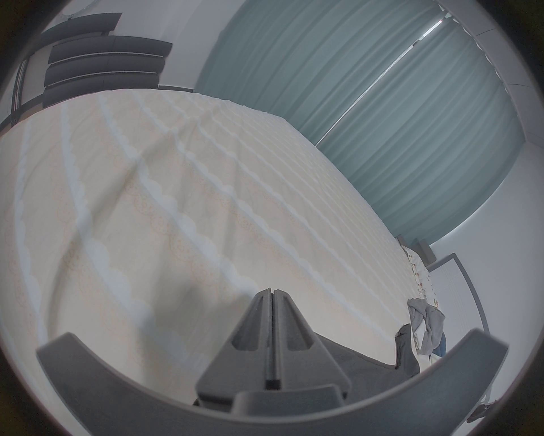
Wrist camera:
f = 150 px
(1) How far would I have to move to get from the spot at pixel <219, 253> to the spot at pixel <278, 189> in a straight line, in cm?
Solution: 17.2 centimetres
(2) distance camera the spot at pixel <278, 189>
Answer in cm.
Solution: 26.8 centimetres
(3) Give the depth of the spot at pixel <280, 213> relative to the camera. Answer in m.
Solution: 0.228 metres
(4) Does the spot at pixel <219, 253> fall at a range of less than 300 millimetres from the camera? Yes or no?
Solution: yes
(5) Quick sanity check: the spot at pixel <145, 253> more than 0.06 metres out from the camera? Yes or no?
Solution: yes
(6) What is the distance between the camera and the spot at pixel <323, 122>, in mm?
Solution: 1102 millimetres
